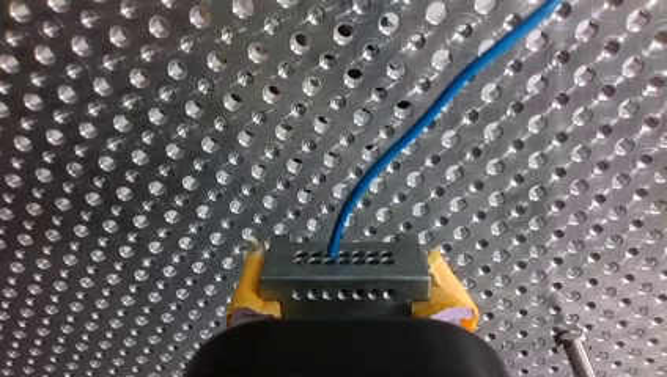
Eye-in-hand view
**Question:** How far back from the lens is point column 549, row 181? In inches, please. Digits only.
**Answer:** 9.6

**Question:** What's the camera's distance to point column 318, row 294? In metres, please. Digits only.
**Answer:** 0.122

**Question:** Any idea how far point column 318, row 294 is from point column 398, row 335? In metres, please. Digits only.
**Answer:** 0.037

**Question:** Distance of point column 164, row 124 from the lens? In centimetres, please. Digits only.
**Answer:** 24.2

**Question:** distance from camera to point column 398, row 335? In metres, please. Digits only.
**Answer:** 0.089

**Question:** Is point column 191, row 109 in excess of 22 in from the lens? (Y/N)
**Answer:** N

